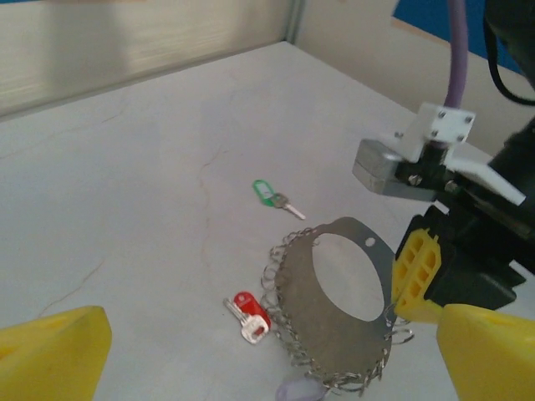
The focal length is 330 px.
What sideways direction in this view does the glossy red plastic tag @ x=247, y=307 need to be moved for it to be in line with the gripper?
right
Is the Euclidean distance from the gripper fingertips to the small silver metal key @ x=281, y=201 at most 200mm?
no
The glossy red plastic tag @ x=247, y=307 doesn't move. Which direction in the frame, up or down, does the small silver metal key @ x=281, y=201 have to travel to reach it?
down
